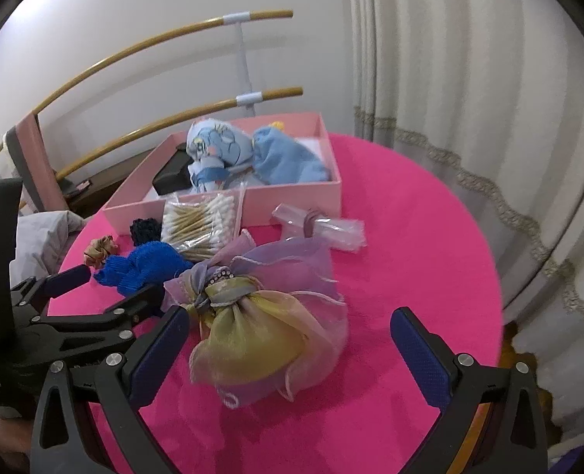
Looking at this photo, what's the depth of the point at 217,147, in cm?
The camera is separated from the point at 217,147 by 24.9 centimetres.
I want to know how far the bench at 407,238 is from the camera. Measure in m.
The depth of the bench at 407,238 is 0.224 metres.
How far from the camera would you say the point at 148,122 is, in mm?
The z-distance from the camera to the point at 148,122 is 1243 millimetres.
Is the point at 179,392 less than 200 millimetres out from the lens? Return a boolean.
true
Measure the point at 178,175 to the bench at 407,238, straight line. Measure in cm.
The segment joining the point at 178,175 and the bench at 407,238 has a length of 29.8 centimetres.
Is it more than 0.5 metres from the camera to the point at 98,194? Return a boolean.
true
